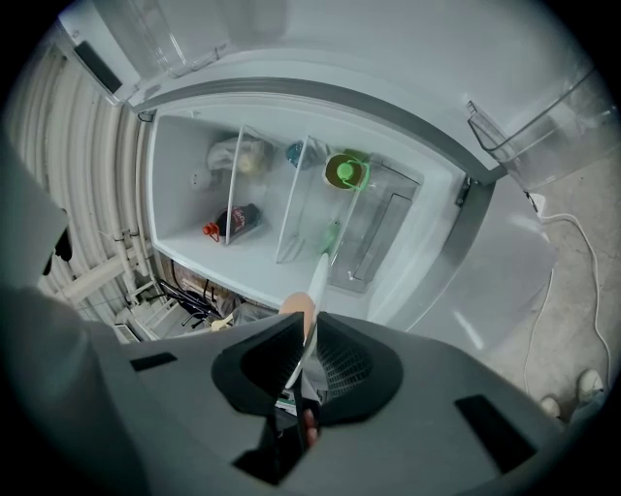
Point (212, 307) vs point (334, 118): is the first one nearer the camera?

nope

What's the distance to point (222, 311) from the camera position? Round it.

62 centimetres

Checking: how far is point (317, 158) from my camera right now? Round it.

51 centimetres

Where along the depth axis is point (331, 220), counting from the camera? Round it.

67 centimetres

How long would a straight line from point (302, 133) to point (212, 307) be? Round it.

88 centimetres

